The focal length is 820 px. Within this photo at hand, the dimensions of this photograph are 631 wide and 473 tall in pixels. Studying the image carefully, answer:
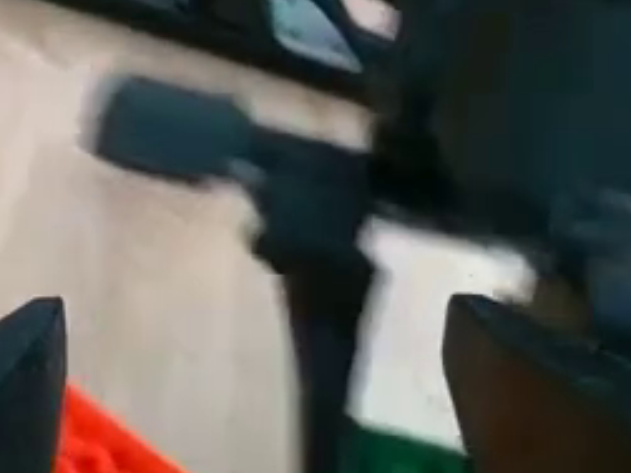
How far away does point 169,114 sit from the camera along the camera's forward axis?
0.17 metres

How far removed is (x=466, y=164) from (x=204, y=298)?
7.14 inches

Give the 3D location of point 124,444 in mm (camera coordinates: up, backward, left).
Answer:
(-60, -232, 55)

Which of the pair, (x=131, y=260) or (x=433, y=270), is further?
(x=433, y=270)

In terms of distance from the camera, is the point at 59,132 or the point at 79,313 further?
the point at 59,132

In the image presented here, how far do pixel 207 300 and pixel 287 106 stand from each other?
176 mm

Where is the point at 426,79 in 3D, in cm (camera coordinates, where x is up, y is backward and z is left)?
(3.4, -18.0, -2.3)

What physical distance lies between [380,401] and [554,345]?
0.24m

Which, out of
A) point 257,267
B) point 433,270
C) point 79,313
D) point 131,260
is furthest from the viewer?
point 433,270

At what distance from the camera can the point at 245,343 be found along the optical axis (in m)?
0.32

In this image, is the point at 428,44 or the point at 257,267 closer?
the point at 428,44

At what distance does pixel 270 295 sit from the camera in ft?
1.12

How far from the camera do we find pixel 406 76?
0.19 metres

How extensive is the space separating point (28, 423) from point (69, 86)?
335 mm

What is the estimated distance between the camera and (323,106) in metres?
0.48

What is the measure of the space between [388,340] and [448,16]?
199mm

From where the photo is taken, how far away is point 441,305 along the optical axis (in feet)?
1.28

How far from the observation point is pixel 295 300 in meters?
0.19

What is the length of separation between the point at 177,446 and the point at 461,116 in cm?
15.6

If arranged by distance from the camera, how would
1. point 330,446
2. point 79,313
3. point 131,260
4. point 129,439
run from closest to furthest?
point 330,446 → point 129,439 → point 79,313 → point 131,260

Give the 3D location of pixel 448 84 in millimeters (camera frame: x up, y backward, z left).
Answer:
(31, -172, -26)

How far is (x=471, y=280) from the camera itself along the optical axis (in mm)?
414

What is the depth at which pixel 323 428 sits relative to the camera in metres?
0.19
